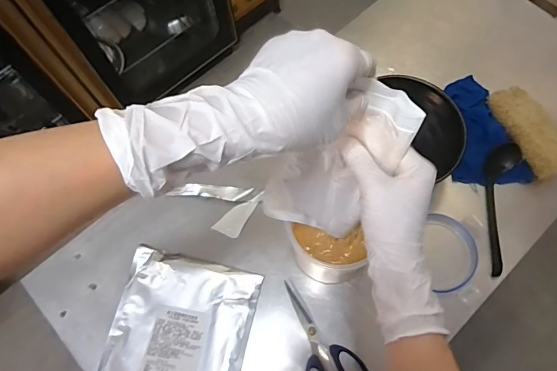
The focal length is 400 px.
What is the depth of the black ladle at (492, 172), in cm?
61.5
